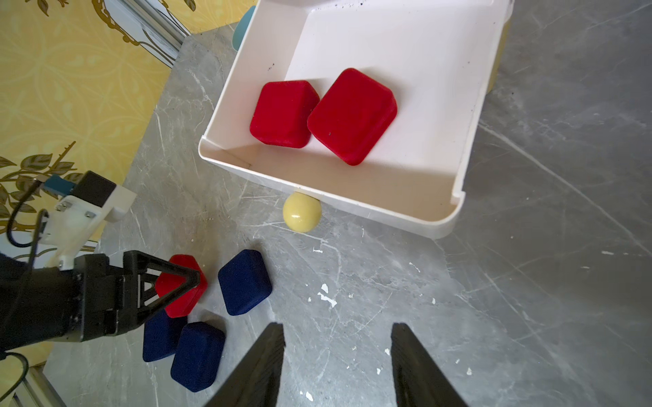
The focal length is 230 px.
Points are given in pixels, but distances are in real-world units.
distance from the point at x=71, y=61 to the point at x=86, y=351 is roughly 20 inches
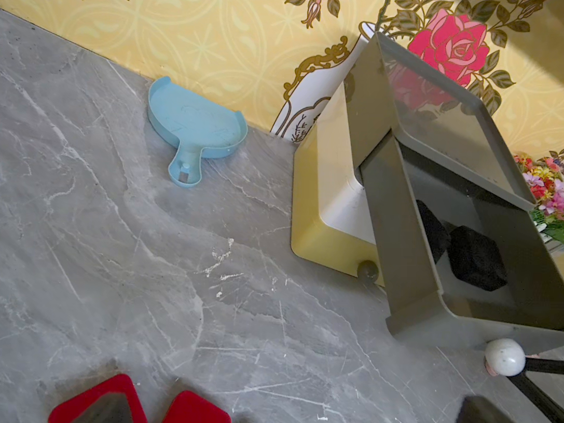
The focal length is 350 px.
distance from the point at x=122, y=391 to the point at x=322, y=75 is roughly 18 inches
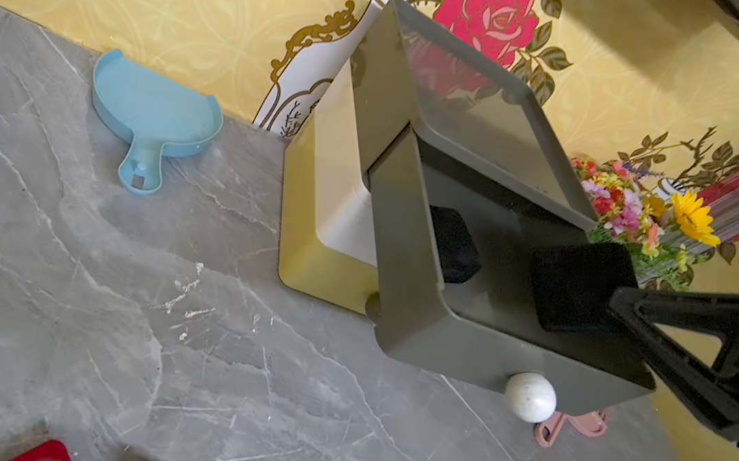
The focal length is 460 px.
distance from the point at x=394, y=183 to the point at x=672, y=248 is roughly 21 inches
